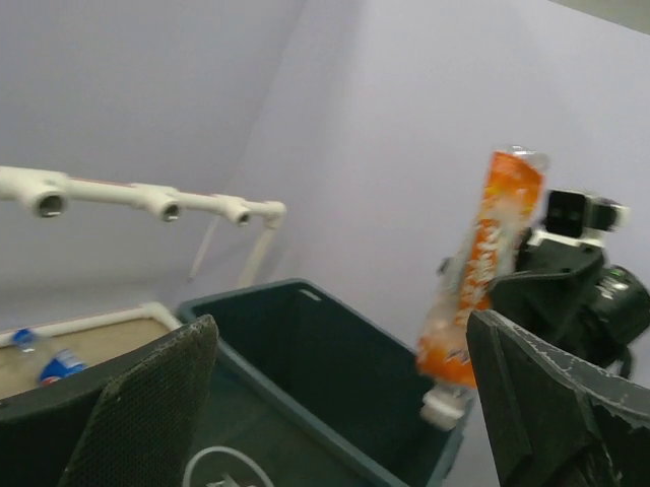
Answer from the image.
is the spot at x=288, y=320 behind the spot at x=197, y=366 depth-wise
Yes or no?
yes
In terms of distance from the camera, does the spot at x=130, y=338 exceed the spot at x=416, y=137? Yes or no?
yes
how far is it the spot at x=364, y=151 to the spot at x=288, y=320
around 382 millimetres
